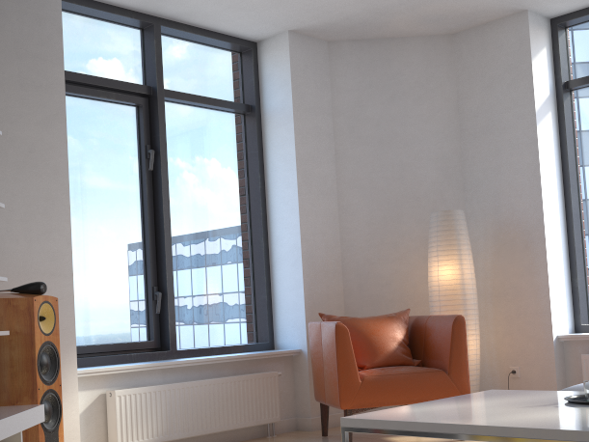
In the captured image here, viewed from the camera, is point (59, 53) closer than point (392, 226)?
Yes

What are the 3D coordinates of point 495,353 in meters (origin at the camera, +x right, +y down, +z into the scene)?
(1.52, 1.01, 6.49)

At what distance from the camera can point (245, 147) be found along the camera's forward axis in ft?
22.0

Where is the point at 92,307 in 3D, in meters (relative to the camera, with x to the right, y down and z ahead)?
(-1.32, 0.56, 5.53)

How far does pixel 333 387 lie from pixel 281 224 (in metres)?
1.62

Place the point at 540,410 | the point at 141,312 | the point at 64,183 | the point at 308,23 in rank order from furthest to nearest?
the point at 308,23 → the point at 141,312 → the point at 64,183 → the point at 540,410

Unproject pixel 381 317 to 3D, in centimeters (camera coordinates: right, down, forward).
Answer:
(59, 66, 584)

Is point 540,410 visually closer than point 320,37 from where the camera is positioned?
Yes

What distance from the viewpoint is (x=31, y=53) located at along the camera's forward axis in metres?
4.92

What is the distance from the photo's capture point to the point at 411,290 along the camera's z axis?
665 centimetres

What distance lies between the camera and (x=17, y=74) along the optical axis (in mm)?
4835

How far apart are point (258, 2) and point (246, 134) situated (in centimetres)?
115

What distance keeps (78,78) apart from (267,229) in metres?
1.85

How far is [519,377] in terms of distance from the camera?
6.35m

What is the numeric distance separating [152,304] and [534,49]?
3.36 m

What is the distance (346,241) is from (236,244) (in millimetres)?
864

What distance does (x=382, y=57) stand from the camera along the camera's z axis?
22.5ft

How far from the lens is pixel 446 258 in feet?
20.3

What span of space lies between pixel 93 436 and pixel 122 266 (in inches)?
47.4

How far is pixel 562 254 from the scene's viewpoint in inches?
253

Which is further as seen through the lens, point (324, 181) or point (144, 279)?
point (324, 181)

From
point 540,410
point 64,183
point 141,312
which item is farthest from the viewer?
point 141,312

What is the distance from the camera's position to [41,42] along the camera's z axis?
4976 mm
